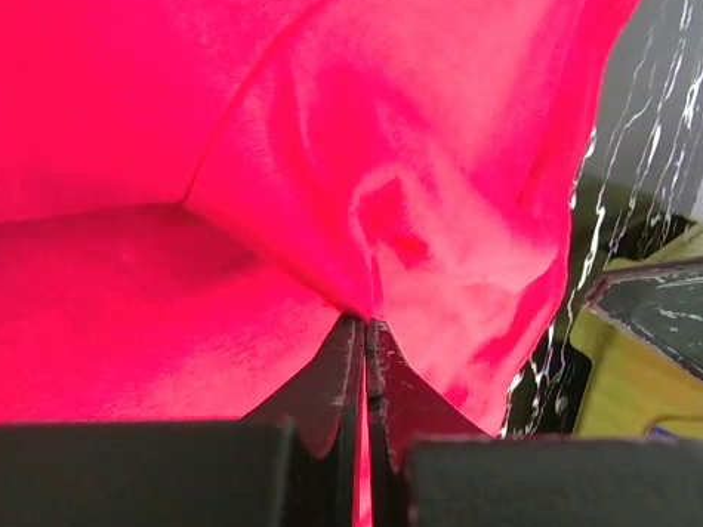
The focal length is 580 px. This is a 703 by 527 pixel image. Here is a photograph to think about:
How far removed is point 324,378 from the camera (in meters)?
0.099

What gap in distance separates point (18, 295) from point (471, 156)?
14.6cm

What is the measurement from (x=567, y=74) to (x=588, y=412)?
0.221 metres

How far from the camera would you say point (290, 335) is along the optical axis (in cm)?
16.0

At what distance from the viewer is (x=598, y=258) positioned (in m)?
0.351

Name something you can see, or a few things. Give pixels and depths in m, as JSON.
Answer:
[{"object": "red t-shirt", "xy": [385, 117], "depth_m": 0.154}]

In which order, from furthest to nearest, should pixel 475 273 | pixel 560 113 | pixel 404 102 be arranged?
pixel 560 113 > pixel 475 273 > pixel 404 102

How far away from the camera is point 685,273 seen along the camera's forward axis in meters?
0.174

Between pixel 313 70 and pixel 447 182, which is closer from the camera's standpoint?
pixel 313 70

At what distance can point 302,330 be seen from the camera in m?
0.162

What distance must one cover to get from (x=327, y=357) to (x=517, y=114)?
0.149 m

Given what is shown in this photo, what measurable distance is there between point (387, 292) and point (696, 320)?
0.097 meters

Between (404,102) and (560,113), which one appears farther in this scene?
(560,113)

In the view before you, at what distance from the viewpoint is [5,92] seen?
95 millimetres

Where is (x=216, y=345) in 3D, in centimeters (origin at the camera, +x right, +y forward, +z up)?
(-3.3, 14.6, -2.0)

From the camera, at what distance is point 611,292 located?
18.2cm

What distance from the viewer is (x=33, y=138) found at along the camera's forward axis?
10.0 cm

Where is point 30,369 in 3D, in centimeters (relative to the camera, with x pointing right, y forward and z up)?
(-6.5, 12.0, -2.2)
